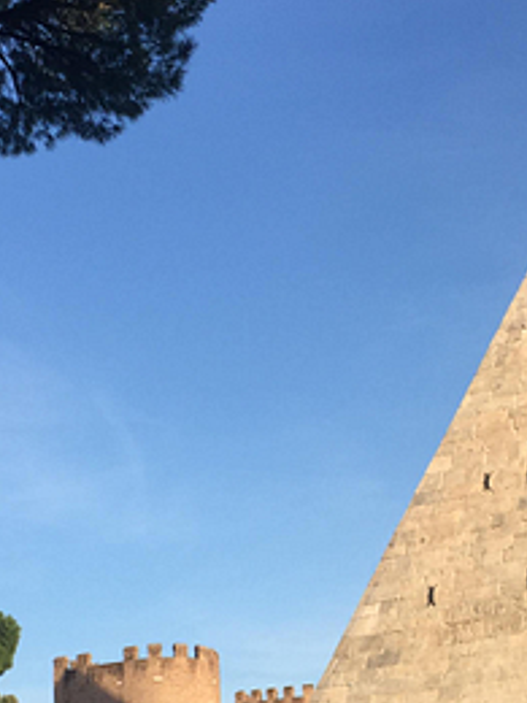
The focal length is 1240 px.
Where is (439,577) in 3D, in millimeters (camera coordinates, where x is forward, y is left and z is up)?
(20546, -2960, -3789)

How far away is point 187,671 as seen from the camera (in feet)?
176

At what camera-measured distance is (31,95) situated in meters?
13.8

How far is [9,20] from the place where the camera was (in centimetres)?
1303

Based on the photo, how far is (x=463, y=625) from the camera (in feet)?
64.7

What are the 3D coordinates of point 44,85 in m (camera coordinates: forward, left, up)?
(13.73, 2.30, 2.76)

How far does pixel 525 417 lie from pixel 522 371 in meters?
1.03

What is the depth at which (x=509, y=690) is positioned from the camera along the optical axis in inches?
733

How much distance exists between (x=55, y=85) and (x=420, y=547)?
35.4 feet

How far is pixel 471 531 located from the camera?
20.7 meters

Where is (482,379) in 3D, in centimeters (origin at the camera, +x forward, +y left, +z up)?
(2242, -395, -53)

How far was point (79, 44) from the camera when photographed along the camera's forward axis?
44.6 ft

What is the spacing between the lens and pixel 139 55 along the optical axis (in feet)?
45.1

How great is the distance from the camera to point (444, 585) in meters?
20.4
